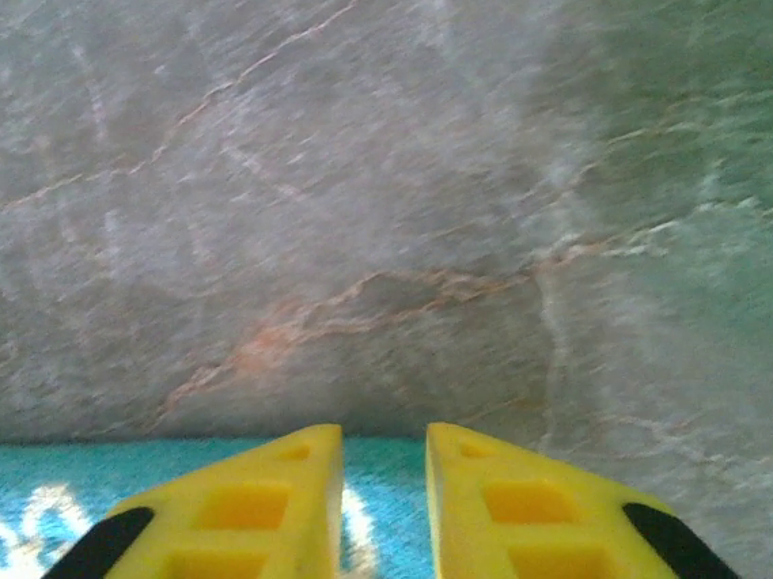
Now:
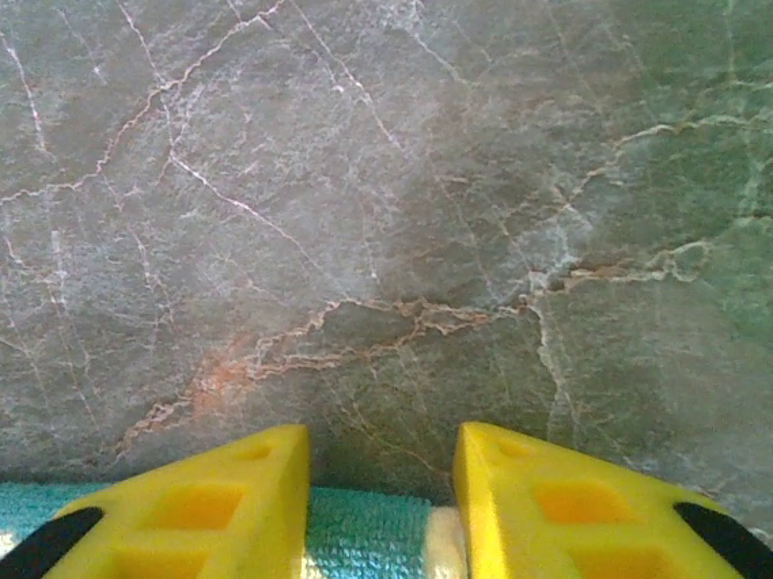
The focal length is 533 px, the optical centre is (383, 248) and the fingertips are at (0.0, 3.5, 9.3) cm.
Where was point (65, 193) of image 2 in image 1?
[122, 178]
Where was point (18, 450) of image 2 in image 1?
[59, 416]
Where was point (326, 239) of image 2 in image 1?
[363, 220]
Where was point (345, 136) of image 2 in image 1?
[383, 133]
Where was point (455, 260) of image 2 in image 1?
[475, 237]
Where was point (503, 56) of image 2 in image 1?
[516, 71]
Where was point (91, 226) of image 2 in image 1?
[145, 208]
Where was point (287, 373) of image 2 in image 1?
[323, 337]
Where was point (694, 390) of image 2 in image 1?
[667, 343]
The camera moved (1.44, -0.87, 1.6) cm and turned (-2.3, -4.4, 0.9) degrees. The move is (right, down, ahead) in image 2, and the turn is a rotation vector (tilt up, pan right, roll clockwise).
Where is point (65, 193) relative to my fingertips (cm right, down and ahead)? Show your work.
In image 1: (122, 178)
Lens distortion: small
With the camera's turn undone = (122, 178) rotated by (2.3, 4.4, -0.9) degrees = (168, 163)
Shift in x = 168 - 65 = 103 px
Pixels from centre = 168 - 383 = -215 px
Depth = (focal length * move right - pixels from centre * move ahead) / shift = (533 * 1.44 - (-215) * 1.6) / 103 = (767.52 - (-344)) / 103 = 1111.52 / 103 = 10.8 cm
Right of the camera = (x - centre x) * depth / focal length = (65 - 383) * 10.8 / 533 = -6.4 cm
Down from the camera = (y - centre y) * depth / focal length = (193 - 248) * 10.8 / 533 = -1.1 cm
Offset = (right, down, depth) - fingertips = (-6.4, -1.1, 10.8) - (0.0, 3.5, 9.3) = (-6.4, -4.6, 1.5) cm
Between the fingers? no
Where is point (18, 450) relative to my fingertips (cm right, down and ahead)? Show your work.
In image 1: (59, 416)
Lens distortion: small
With the camera's turn undone = (59, 416) rotated by (2.3, 4.4, -0.9) degrees = (118, 391)
Shift in x = 118 - 18 = 100 px
Pixels from centre = 118 - 383 = -265 px
Depth = (focal length * move right - pixels from centre * move ahead) / shift = (533 * 1.44 - (-265) * 1.6) / 100 = (767.52 - (-424)) / 100 = 1191.52 / 100 = 11.9 cm
Right of the camera ~ -8.3 cm
Down from the camera ~ 4.6 cm
Offset = (right, down, depth) - fingertips = (-8.3, 4.6, 11.9) - (0.0, 3.5, 9.3) = (-8.3, 1.1, 2.6) cm
Between the fingers? no
